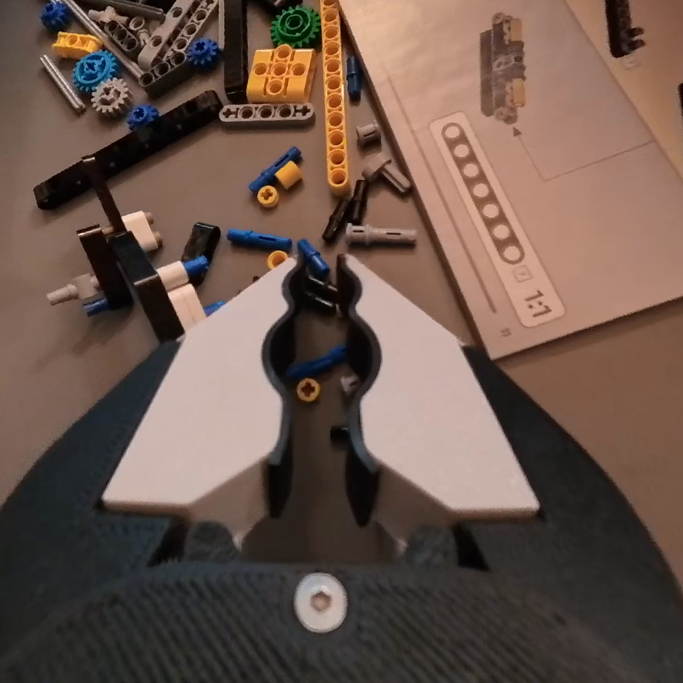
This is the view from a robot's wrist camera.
- how far apart the open instruction booklet located at (595, 56) and the green gear located at (295, 25)
A) 6.2cm
B) 3.4cm
C) 1.8cm
D) 11.4cm
- D)
- Please tell me the depth of the point at (257, 357) as seen from the camera.
A) 18.9cm
B) 9.0cm
- B)
- Now determine: the point at (672, 236) or the long yellow beam located at (333, 90), which is farther from the camera?
A) the long yellow beam located at (333, 90)
B) the point at (672, 236)
- A)
- I'd like the distance from the camera to the open instruction booklet located at (595, 56).
A) 14.8cm
B) 9.5cm
C) 3.9cm
D) 6.1cm
- A)
- Check whether the green gear located at (295, 25) lies at a greater depth than the point at (654, 204).
A) Yes
B) No
- A)
